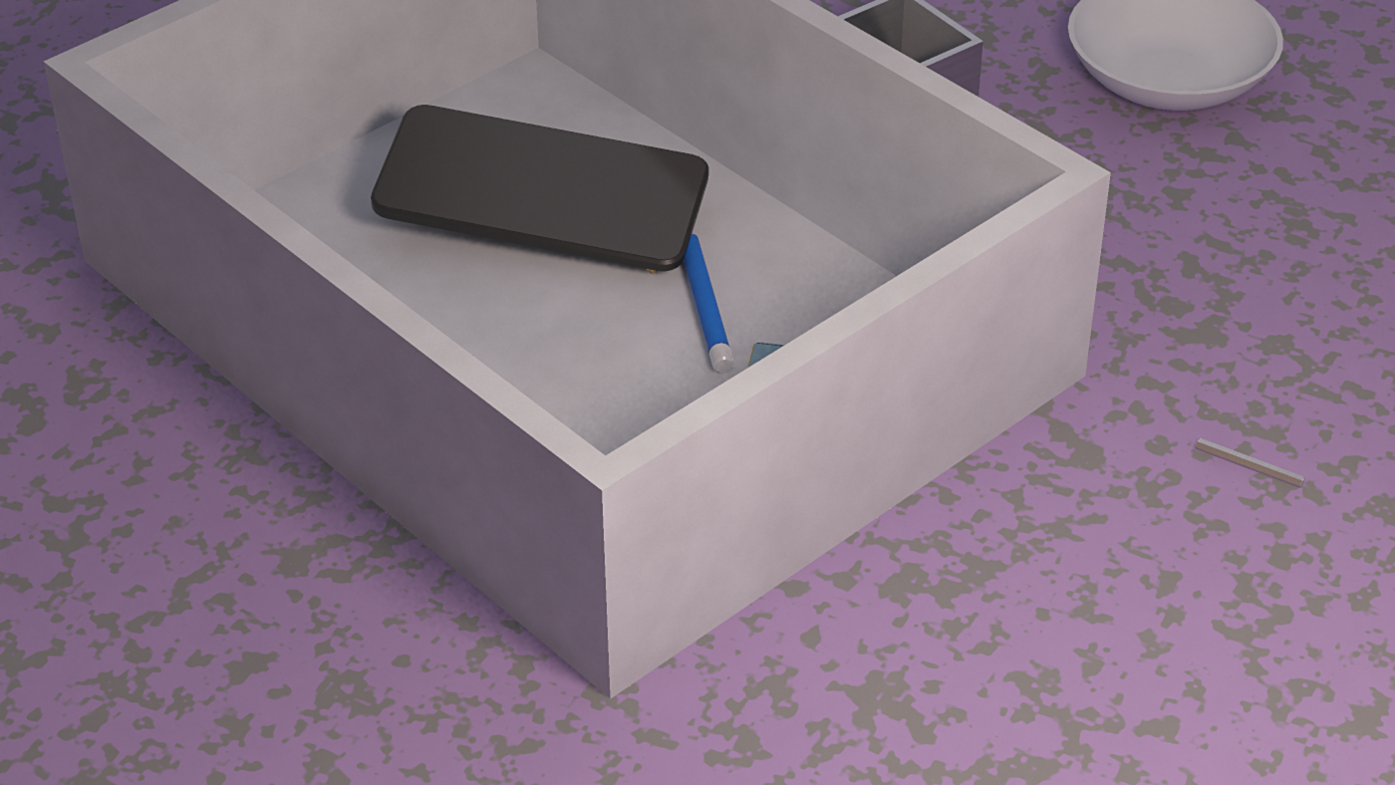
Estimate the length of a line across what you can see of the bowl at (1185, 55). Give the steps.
Real size ≈ 10.7 cm
Edges: (1077, 55), (1279, 55)
Apparent size = 1279 - 1077 = 202 px
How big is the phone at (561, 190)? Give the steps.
Real size ≈ 16.0 cm
Edges: (386, 157), (696, 216)
Apparent size = √((696 - 386)² + (216 - 157)²) = 316 px
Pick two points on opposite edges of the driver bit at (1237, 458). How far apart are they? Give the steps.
Real size ≈ 5.1 cm
Edges: (1197, 443), (1303, 483)
Apparent size = √((1303 - 1197)² + (483 - 443)²) = 113 px
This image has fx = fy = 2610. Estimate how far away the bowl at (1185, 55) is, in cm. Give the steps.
Depth = focal length · real size / apparent size = 2610 · 10.7 / 202 = 138.3 cm
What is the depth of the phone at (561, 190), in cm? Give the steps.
Depth = focal length · real size / apparent size = 2610 · 16.0 / 316 = 132.2 cm
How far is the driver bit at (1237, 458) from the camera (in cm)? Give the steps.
Depth = focal length · real size / apparent size = 2610 · 5.1 / 113 = 117.8 cm
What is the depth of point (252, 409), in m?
1.224
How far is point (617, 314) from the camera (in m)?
1.270
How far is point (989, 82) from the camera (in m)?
1.421
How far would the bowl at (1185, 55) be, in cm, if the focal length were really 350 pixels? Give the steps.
Depth = focal length · real size / apparent size = 350 · 10.7 / 202 = 18.5 cm
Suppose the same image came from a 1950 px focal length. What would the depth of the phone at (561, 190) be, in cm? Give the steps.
Depth = focal length · real size / apparent size = 1950 · 16.0 / 316 = 98.7 cm
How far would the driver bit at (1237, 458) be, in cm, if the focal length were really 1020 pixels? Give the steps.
Depth = focal length · real size / apparent size = 1020 · 5.1 / 113 = 46.0 cm
